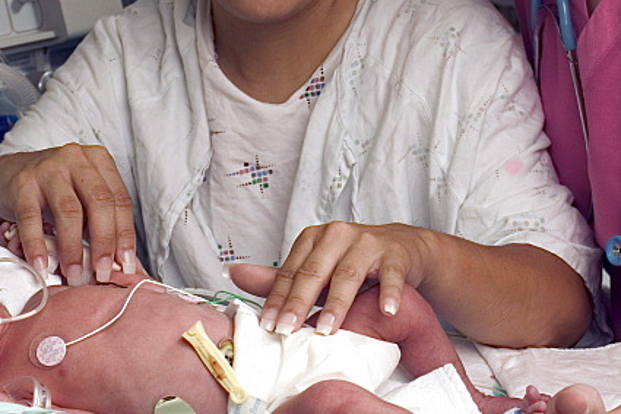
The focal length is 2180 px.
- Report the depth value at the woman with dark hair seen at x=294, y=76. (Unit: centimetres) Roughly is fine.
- Depth: 196 centimetres.
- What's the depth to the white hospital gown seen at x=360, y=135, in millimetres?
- Estimated at 1917 millimetres.
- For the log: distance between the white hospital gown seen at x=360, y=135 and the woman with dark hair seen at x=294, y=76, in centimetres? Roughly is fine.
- Roughly 9 centimetres in a straight line.
